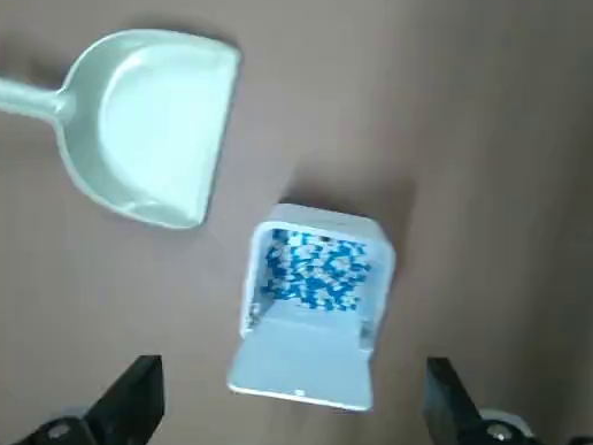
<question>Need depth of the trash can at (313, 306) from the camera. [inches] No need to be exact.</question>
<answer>24 in.</answer>
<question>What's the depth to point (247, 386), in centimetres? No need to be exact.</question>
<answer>39 cm.</answer>
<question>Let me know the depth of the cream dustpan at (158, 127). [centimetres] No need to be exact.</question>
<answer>57 cm.</answer>
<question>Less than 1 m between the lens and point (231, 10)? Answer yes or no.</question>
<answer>Yes.</answer>
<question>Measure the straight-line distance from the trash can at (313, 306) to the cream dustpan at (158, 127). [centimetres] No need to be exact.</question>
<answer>31 cm.</answer>
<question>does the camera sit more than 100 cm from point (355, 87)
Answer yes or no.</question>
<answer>No.</answer>
